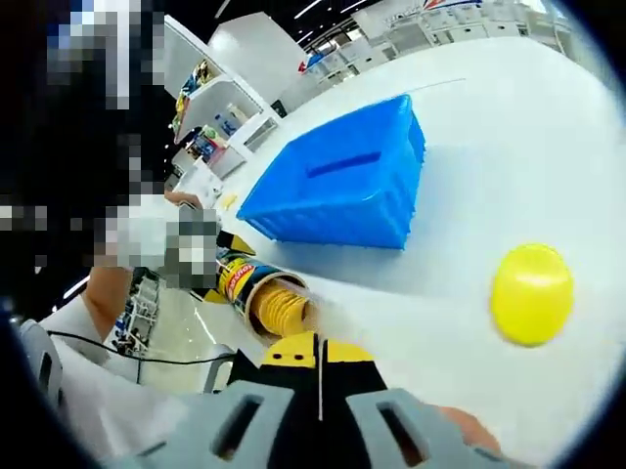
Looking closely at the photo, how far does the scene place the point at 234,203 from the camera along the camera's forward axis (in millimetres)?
635

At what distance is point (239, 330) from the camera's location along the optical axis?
0.246 metres

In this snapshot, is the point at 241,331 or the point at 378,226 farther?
the point at 241,331

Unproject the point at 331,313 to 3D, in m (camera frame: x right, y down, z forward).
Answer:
(0.006, 0.071, 0.180)

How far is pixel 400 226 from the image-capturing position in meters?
0.161

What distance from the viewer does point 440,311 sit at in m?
0.122

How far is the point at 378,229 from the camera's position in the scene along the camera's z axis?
0.158 meters

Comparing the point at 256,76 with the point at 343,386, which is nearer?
the point at 343,386

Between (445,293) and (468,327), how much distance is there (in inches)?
1.27

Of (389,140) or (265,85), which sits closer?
(389,140)

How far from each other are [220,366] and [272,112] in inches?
51.48

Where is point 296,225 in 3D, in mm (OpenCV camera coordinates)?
(-29, -11, 220)

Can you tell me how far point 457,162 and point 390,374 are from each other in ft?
0.701

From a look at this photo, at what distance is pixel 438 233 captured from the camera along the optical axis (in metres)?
0.157

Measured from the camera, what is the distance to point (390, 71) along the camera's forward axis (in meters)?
0.556

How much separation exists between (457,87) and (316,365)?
18.50 inches

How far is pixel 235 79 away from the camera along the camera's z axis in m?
0.876

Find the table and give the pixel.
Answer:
[509,127]
